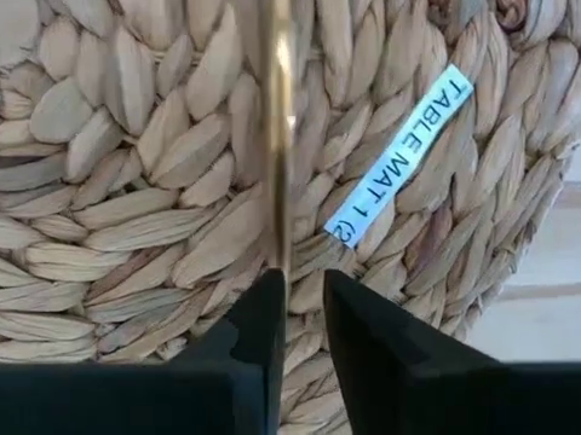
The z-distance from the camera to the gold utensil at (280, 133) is 5 inches.
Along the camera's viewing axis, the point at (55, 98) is 4 inches out.
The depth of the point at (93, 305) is 5 inches.
